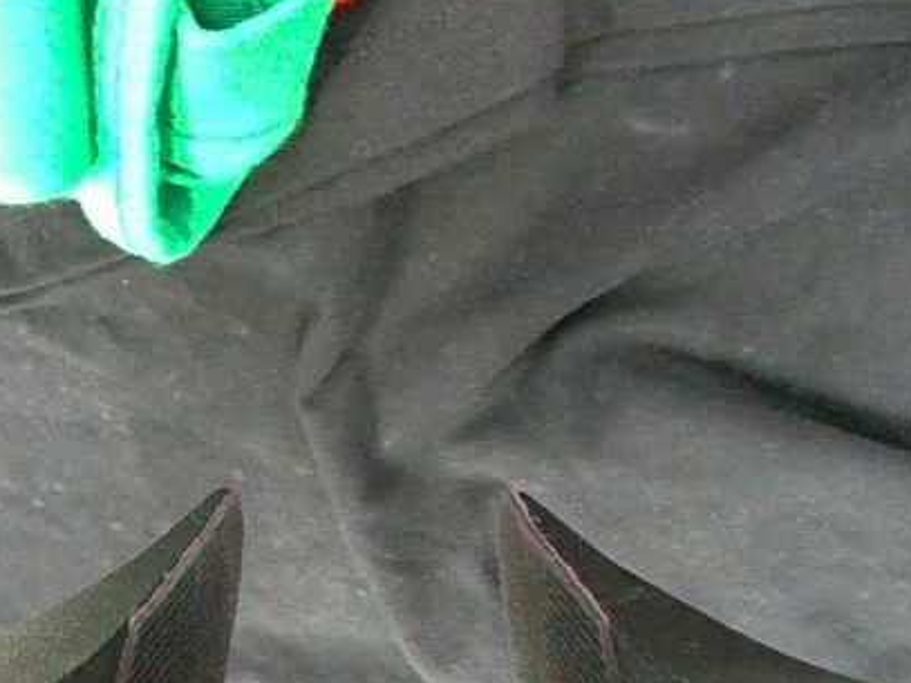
In screen terms, is the green cloth at pixel column 99, row 34 up or down from the black cloth at pixel column 677, row 220? -> up
Pretend the robot grabs the black cloth at pixel column 677, row 220 and brings it to the green cloth at pixel column 99, row 34. Does the gripper carry it left or right in the frame? -> left
